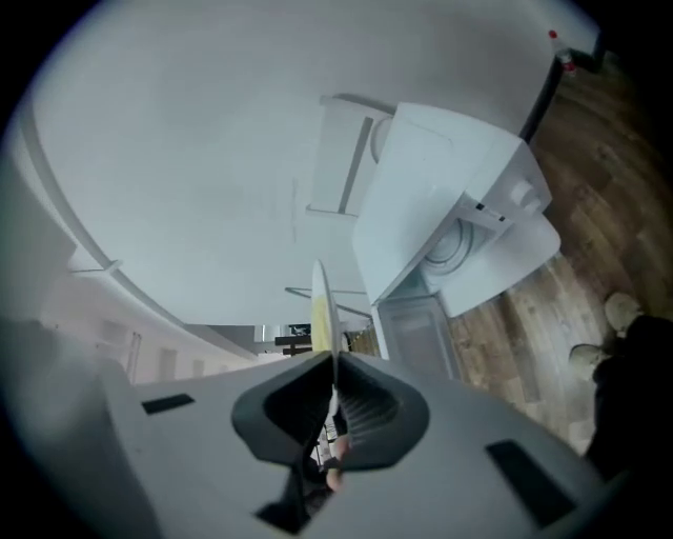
### Quick one: how much further out is the spot at pixel column 206, row 314 than the spot at pixel column 477, row 231?
A. 790 mm
B. 370 mm
A

### Given 560 mm, is the spot at pixel column 416, row 257 nearer the camera than that?
A. No
B. Yes
B

### Compute the depth of the spot at pixel column 415, row 166 in camera coordinates.
A. 340 mm
B. 240 mm
B

### I want to know how far the spot at pixel column 246, row 359 is from the camera.
A. 6655 mm
B. 3168 mm
B

### Which is farther from the spot the photo was taken from, the spot at pixel column 476, row 287 or the spot at pixel column 354, row 228?
A. the spot at pixel column 354, row 228
B. the spot at pixel column 476, row 287
A

